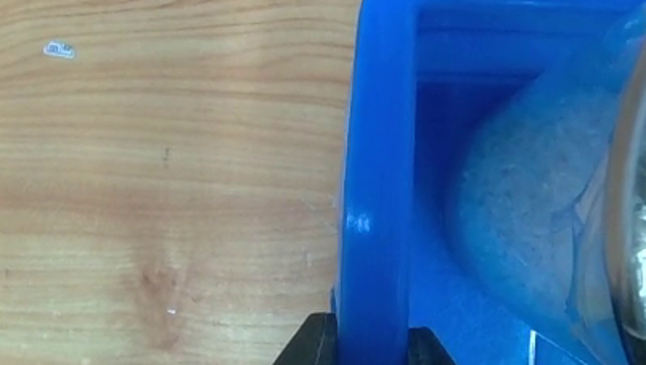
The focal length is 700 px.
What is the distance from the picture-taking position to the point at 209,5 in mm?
215

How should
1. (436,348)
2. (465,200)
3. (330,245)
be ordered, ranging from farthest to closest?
(330,245) > (465,200) > (436,348)

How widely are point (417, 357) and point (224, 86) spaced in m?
0.123

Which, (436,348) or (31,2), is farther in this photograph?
(31,2)

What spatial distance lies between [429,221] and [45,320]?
0.121m

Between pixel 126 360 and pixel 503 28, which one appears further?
pixel 126 360

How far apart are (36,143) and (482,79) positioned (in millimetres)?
134

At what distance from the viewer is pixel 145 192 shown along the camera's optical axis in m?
0.215

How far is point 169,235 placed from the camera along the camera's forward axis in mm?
214

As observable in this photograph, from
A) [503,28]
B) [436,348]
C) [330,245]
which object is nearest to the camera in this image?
[436,348]

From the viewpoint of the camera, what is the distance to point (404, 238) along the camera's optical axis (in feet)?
0.411

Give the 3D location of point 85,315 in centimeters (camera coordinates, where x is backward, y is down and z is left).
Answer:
(-21.5, 4.1, 7.2)

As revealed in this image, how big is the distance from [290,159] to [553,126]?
97 millimetres

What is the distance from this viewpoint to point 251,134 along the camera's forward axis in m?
0.214

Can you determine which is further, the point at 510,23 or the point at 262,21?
the point at 262,21

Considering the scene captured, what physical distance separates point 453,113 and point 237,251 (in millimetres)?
78

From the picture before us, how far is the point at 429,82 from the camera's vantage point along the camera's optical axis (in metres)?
0.180

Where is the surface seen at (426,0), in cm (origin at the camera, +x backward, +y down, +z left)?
(-13.6, -3.5, -2.0)

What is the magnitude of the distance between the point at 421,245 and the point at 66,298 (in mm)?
109

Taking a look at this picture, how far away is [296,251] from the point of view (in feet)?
0.695

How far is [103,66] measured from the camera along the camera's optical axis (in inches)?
8.52

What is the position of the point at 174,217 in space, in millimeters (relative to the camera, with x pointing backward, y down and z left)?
(-214, 11, 45)

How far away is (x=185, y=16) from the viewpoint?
21.6 centimetres
